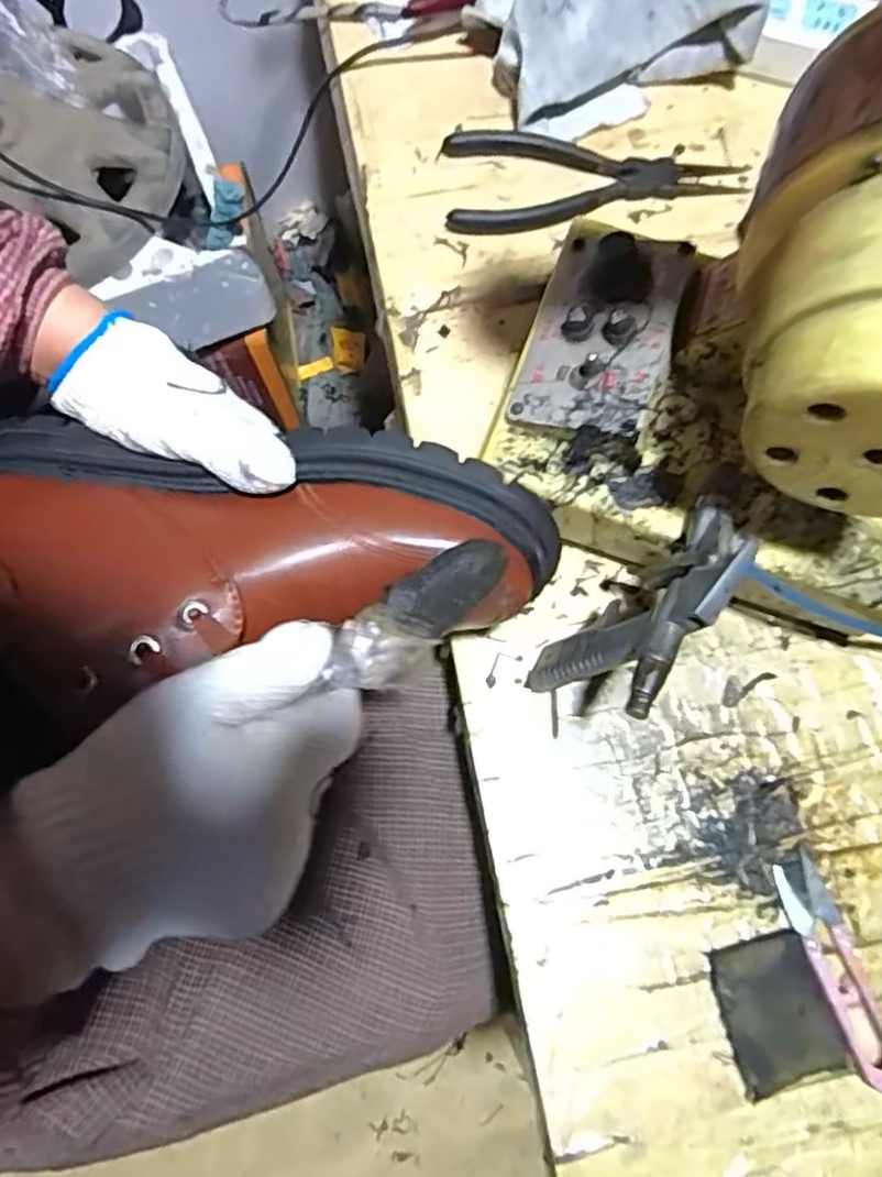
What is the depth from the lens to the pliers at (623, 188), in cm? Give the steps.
Edges: (440, 153), (743, 173)
Actual size parallel to the image plane ≈ 19.9 cm
Apparent size = √((743 − 440)² + (173 − 153)²) = 304 px
Focal length ≈ 710 px
Depth = focal length × actual size / apparent size = 710 × 19.9 / 304 = 46.5 cm
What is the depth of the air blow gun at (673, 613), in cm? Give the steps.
Edges: (538, 693), (723, 509)
Actual size parallel to the image plane ≈ 12.2 cm
Apparent size = √((723 − 538)² + (693 − 509)²) = 261 px
Depth = focal length × actual size / apparent size = 710 × 12.2 / 261 = 33.2 cm
